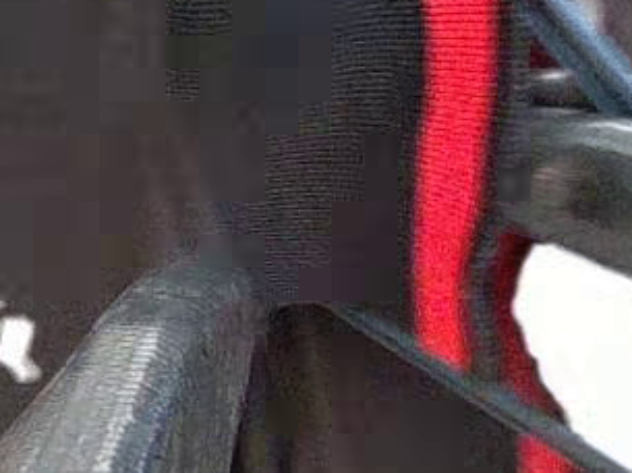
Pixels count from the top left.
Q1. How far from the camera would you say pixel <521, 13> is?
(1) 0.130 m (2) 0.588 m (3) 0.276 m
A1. 1

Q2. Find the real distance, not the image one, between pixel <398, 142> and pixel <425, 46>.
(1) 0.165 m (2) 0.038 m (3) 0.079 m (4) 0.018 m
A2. 4

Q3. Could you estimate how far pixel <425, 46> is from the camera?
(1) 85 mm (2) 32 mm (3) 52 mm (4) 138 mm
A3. 4

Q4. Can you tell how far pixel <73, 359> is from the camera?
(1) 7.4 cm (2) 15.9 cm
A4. 1

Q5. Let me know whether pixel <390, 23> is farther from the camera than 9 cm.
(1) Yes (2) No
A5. 1

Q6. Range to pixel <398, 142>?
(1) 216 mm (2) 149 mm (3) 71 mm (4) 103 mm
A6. 2

